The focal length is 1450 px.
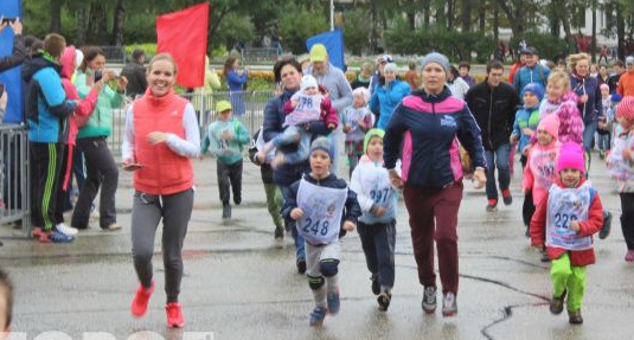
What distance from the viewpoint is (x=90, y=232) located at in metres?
14.2

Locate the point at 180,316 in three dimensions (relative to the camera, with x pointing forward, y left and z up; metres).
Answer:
(9.41, 0.88, -0.95)

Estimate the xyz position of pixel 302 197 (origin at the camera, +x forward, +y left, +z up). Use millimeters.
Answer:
(9659, 94, -182)

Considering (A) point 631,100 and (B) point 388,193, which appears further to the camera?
(A) point 631,100

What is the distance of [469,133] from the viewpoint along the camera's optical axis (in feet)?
32.5

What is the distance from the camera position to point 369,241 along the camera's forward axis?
10.2 meters

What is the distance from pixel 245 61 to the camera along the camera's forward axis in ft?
182

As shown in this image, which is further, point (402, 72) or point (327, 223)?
point (402, 72)

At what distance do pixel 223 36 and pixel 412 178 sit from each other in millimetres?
52780

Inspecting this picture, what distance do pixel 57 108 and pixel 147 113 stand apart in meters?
4.17

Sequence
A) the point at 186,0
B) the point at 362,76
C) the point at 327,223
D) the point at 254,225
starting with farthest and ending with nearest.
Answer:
the point at 186,0, the point at 362,76, the point at 254,225, the point at 327,223

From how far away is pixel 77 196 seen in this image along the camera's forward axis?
52.4 ft

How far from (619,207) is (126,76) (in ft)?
20.3

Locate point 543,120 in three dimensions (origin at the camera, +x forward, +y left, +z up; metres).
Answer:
(12.95, -2.03, 0.45)

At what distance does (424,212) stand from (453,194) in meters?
0.24

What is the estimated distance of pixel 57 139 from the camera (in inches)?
533

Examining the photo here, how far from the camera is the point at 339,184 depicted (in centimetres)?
974

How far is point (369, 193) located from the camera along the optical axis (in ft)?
33.3

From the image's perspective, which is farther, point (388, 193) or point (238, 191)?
point (238, 191)

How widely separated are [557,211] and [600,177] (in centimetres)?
1124

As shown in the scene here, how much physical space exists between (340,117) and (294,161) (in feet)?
12.7

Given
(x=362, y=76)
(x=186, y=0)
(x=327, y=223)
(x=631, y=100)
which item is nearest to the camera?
(x=327, y=223)

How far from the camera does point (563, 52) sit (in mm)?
65610
